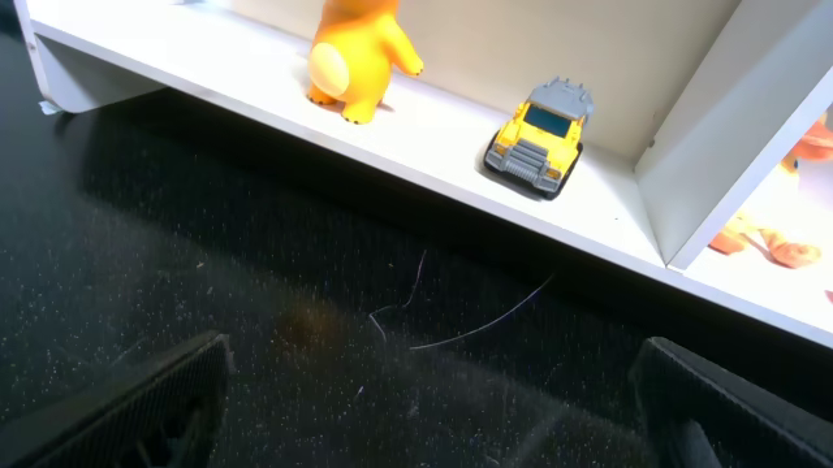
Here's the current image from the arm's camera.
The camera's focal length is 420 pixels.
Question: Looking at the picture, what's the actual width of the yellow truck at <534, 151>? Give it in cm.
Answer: 5.3cm.

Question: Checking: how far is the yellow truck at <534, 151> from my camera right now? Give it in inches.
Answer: 11.4in.

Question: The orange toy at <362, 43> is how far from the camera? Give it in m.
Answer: 0.303m.

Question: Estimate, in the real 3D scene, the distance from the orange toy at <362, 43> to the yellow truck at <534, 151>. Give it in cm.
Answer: 14.5cm.

